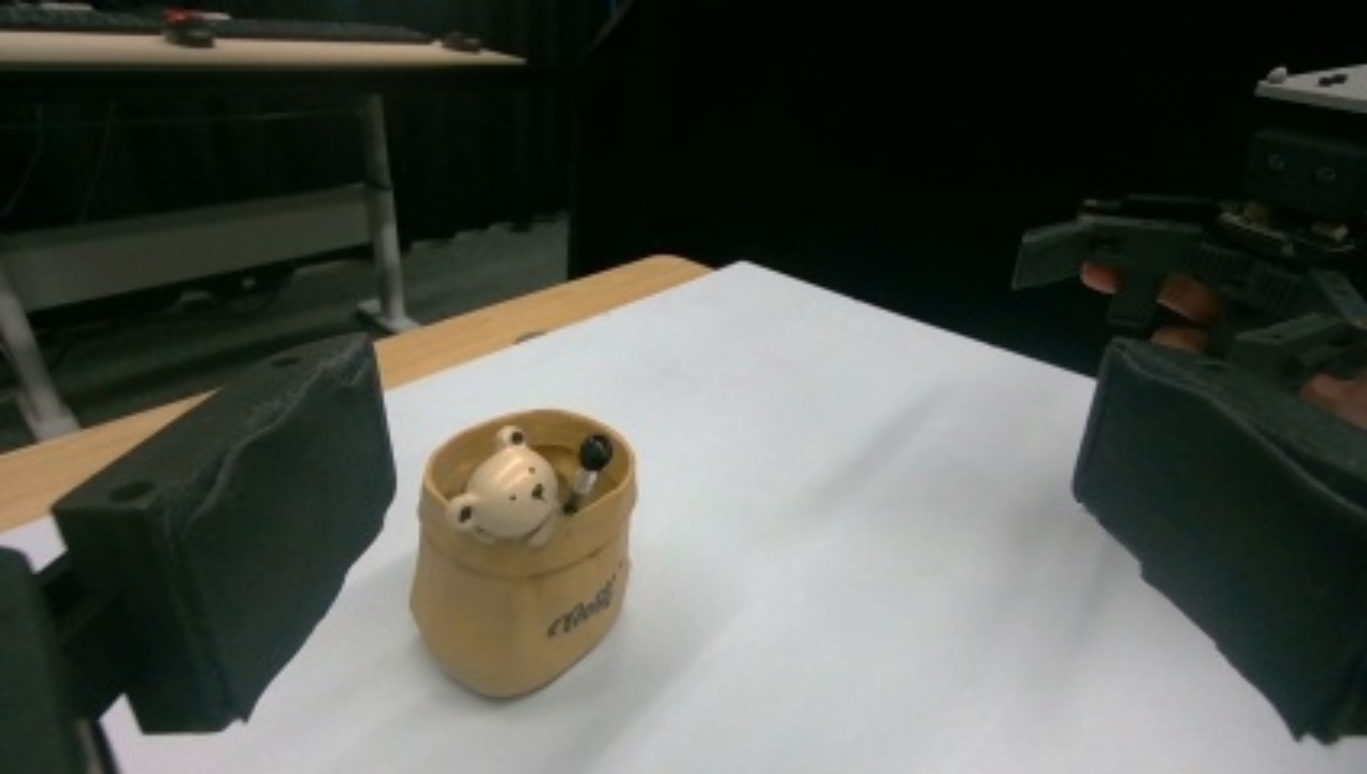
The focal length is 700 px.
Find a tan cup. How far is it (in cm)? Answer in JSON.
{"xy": [514, 604], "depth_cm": 23.4}
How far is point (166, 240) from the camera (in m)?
1.457
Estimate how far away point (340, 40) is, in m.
1.347
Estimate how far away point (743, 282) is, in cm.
65.9
